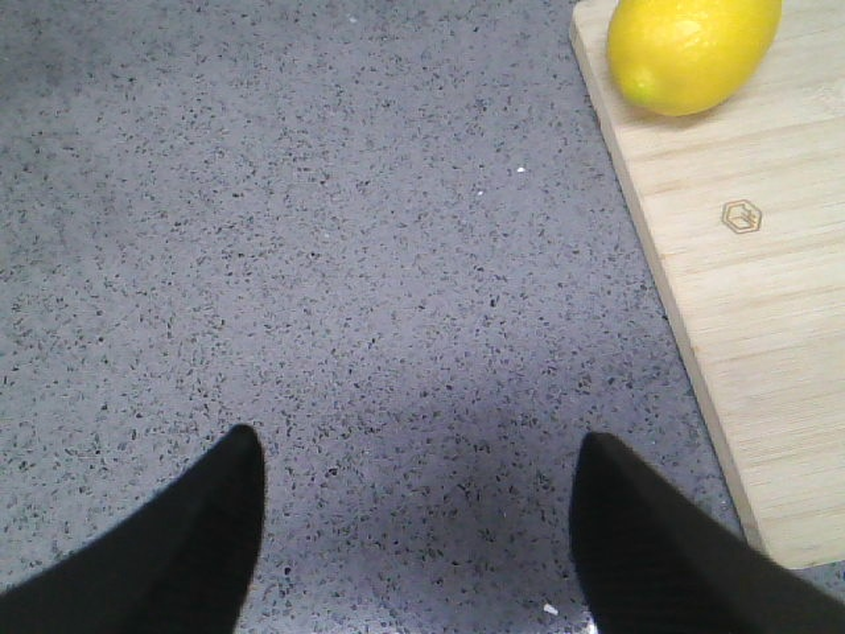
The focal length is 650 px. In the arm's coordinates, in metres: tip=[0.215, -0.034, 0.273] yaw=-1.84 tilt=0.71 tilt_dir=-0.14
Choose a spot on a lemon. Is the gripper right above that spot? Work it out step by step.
Lemon: pixel (681, 56)
Where the gripper would land: (453, 506)
Offset right in the picture ≈ 0.093 m
Offset up in the picture ≈ 0.173 m
Picture right, in the arm's axes = (cos(yaw), sin(yaw)) = (cos(-1.84), sin(-1.84)) = (-0.266, -0.964)
Picture up, in the arm's axes = (-sin(yaw), cos(yaw)) = (0.964, -0.266)
Move = offset right × picture right + offset up × picture up = 0.093 × (-0.266, -0.964) + 0.173 × (0.964, -0.266) = (0.142, -0.136) m
Goal = tip + move = (0.215, -0.034) + (0.142, -0.136) = (0.357, -0.170) m
Distance to move = √(0.142² + (-0.136)²) = 0.197 m
Lined up (within 0.02 m)? 0.197 ≥ 0.02, so no
